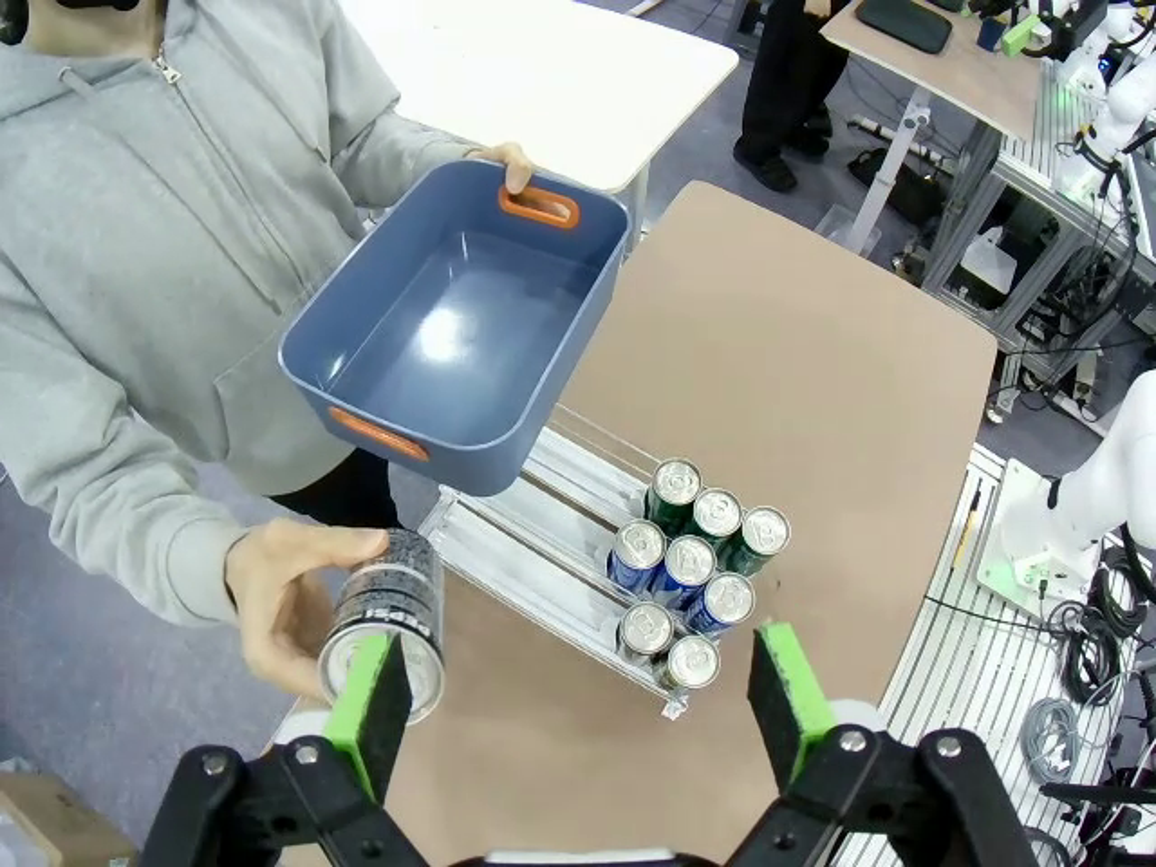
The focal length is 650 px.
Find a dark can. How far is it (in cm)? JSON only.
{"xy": [676, 483], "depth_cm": 66.3}
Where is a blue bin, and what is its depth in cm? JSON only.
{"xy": [436, 351], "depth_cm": 60.0}
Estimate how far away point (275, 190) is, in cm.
52.5
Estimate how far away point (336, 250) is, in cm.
63.4
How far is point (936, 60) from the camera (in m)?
1.322
